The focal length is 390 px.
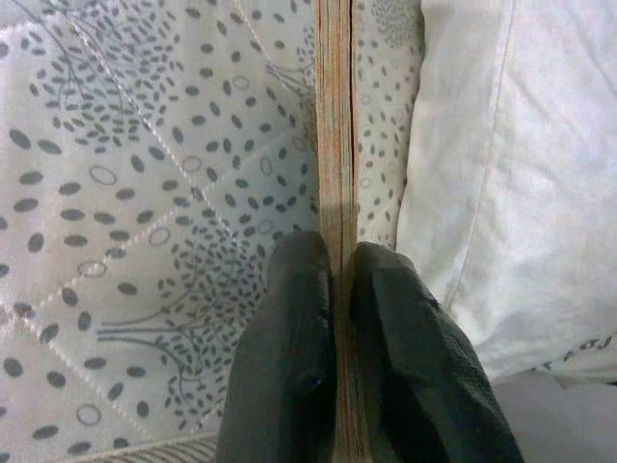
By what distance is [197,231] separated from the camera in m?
0.194

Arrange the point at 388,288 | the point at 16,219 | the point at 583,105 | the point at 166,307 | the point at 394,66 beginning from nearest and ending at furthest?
the point at 388,288, the point at 16,219, the point at 166,307, the point at 583,105, the point at 394,66

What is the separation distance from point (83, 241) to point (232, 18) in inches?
5.73

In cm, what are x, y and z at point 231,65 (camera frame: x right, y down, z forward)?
(-4.5, -9.2, 21.7)

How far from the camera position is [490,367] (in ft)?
0.909

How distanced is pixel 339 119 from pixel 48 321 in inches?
5.64

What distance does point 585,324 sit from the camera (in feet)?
0.928

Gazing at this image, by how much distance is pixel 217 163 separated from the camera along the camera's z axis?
8.00 inches

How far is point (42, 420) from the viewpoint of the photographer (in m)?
0.156

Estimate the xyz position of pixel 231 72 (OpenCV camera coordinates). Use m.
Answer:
(-0.045, -0.088, 0.217)

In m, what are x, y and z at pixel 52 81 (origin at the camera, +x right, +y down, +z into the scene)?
(-0.109, -0.063, 0.163)

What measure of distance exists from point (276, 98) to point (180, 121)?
65 millimetres

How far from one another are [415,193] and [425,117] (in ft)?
0.230

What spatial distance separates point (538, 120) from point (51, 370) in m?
0.304

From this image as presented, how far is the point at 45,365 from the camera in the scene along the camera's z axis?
0.157 meters

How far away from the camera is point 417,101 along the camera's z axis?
0.337m

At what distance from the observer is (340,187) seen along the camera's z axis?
0.101m

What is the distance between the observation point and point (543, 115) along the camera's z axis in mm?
257

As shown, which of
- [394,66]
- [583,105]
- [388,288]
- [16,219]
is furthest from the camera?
[394,66]

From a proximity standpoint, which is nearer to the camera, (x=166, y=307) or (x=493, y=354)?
(x=166, y=307)

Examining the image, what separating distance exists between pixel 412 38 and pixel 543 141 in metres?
0.154

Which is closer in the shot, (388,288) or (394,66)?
(388,288)

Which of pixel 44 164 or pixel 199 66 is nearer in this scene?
pixel 44 164
